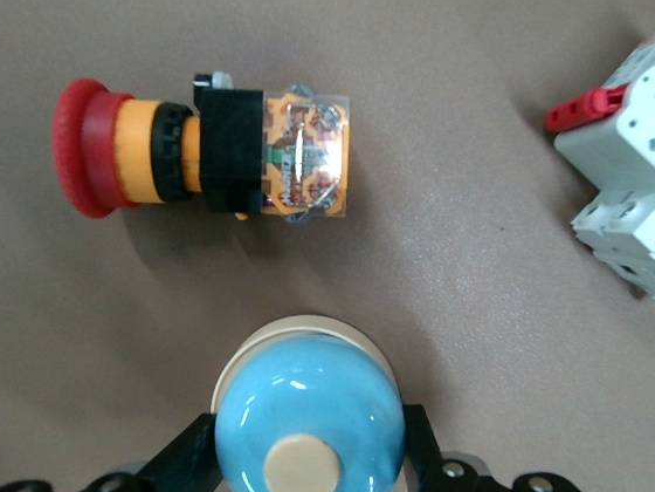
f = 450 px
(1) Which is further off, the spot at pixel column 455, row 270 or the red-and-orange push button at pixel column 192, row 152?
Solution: The spot at pixel column 455, row 270
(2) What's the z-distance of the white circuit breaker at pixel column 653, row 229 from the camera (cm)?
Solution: 11.4 centimetres
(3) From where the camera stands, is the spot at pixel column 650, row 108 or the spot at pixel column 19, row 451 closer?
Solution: The spot at pixel column 650, row 108
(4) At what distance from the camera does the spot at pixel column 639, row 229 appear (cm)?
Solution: 11.4 centimetres
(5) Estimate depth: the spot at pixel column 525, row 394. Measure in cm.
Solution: 15.4 centimetres
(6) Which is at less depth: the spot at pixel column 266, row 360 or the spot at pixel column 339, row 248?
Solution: The spot at pixel column 266, row 360
